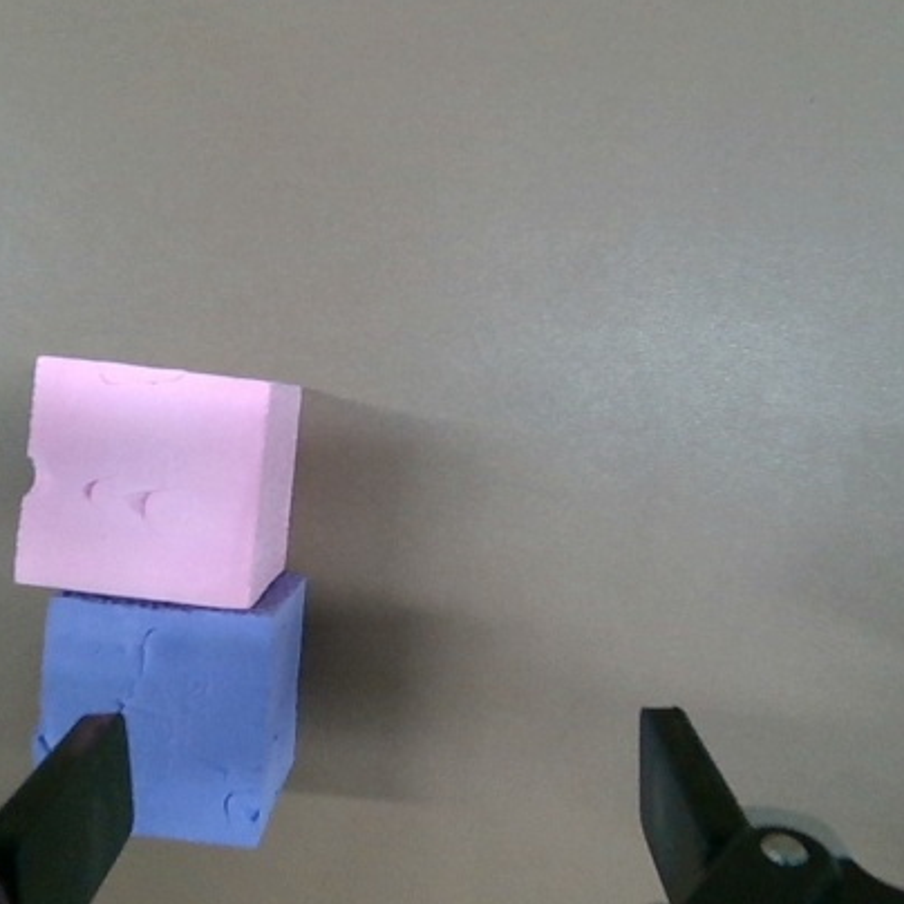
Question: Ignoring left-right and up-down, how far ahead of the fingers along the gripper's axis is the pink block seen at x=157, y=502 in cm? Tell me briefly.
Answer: About 6.4 centimeters.

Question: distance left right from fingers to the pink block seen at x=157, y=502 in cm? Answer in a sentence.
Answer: It comes to 6.3 centimeters to the left.

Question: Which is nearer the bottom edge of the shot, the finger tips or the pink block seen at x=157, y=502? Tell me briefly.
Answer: The finger tips are nearer the bottom of the shot than the pink block seen at x=157, y=502.

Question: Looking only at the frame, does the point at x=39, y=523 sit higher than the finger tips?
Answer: Yes.

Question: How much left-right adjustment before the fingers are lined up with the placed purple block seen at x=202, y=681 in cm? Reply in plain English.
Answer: 5.1 centimeters to the left to line up with the placed purple block seen at x=202, y=681.

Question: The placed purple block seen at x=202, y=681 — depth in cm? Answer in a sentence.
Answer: It's about 22.4 centimeters away.

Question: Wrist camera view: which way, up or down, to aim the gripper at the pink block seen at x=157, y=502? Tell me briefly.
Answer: Up in the wrist-cam view.

